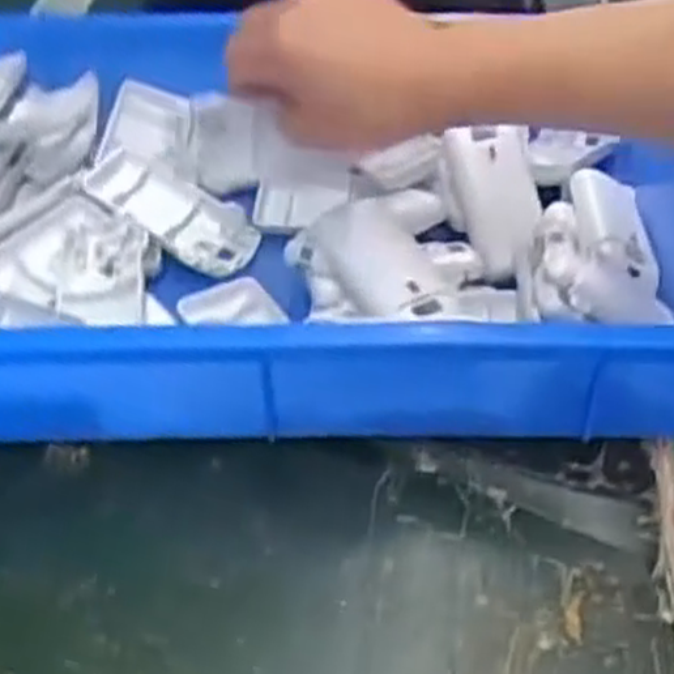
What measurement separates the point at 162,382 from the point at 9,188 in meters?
0.199

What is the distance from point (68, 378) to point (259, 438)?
0.091 meters

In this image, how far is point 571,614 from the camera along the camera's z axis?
413 mm

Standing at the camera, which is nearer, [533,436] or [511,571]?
[511,571]

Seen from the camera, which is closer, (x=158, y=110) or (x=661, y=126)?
(x=661, y=126)

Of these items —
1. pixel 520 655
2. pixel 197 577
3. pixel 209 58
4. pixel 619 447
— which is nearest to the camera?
pixel 520 655

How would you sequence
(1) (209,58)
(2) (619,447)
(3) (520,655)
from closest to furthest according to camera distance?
(3) (520,655) < (2) (619,447) < (1) (209,58)

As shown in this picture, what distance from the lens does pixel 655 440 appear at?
0.479m

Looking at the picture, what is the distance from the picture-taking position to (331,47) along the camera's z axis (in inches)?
17.61

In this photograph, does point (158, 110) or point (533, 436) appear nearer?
point (533, 436)

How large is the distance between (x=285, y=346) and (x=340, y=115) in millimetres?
126

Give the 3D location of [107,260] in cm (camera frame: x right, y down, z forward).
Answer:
(-12.0, -3.9, 55.7)

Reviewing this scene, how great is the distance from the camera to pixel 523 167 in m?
0.589

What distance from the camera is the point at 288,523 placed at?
0.459m

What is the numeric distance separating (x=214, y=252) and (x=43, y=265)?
0.093 metres

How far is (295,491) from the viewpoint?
470 millimetres

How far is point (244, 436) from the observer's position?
0.483m

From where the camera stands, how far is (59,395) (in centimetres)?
46.6

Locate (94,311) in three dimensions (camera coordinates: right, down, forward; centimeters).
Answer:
(-12.1, -1.1, 52.8)

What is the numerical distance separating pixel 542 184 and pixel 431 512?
0.237 m

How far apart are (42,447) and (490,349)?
0.221 m

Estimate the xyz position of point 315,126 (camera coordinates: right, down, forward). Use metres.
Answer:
(-0.010, -0.100, 0.510)

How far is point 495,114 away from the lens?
475 millimetres
